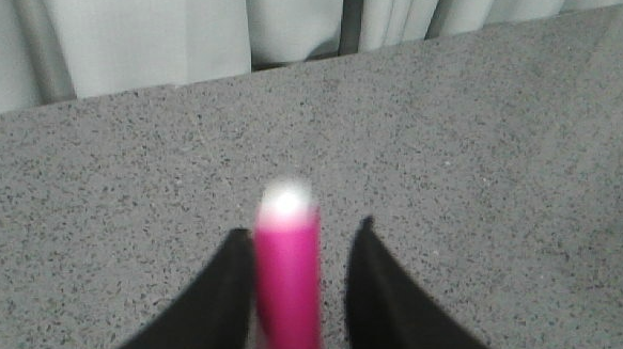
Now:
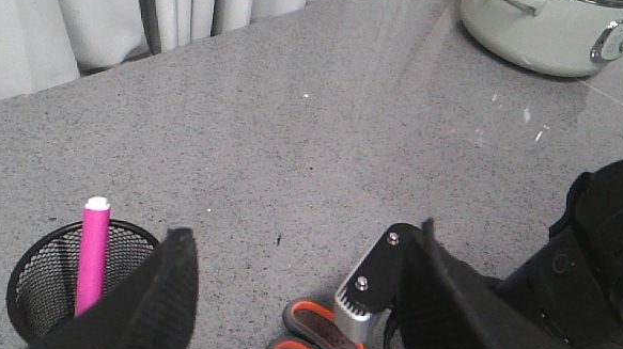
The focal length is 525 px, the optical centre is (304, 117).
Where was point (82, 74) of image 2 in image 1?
[254, 69]
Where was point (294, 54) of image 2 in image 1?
[557, 78]
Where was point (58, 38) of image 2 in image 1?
[231, 7]
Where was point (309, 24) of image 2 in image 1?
[572, 37]
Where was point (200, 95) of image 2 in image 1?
[418, 120]
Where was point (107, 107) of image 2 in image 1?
[283, 119]
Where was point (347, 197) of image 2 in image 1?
out of view
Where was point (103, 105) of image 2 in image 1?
[277, 114]
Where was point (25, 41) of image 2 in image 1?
[186, 2]
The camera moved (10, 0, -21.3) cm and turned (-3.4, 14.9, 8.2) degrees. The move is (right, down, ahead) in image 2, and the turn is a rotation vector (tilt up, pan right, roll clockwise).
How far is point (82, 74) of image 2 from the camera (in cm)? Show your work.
Same point in image 1: (254, 69)
Lens distortion: small
With the camera's turn undone = (254, 69) rotated by (3.4, -14.9, -8.2) degrees = (100, 52)
Shift in y = 52 − 74 = -22 px
Pixels from centre = 52 − 117 = -65 px
Depth = (focal length × move down − pixels from centre × move ahead) / shift = (525 × 0 − (-65) × (-21.3)) / (-22) = (0 − 1384.5) / (-22) = -1384.5 / (-22) = 62.9 cm
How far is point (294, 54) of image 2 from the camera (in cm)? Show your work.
Same point in image 1: (557, 78)
Lens distortion: small
With the camera's turn undone = (557, 78) rotated by (3.4, -14.9, -8.2) degrees = (397, 27)
Shift in x = 397 − 294 = 103 px
Pixels from centre = 397 − 304 = 93 px
Depth = (focal length × move right − pixels from centre × move ahead) / shift = (525 × 10 − 93 × (-21.3)) / 103 = (5250 − (-1980.9)) / 103 = 7230.9 / 103 = 70.2 cm
